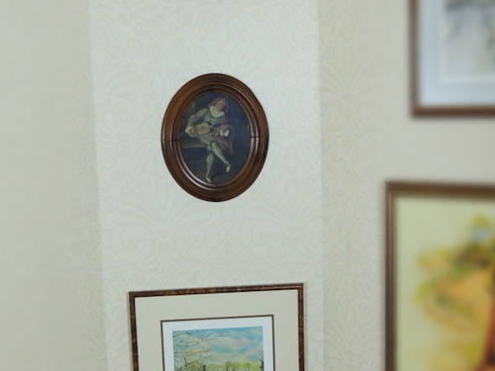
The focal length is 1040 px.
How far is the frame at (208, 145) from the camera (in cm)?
204.9
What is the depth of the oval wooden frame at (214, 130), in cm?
204.9
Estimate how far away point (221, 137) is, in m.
2.036
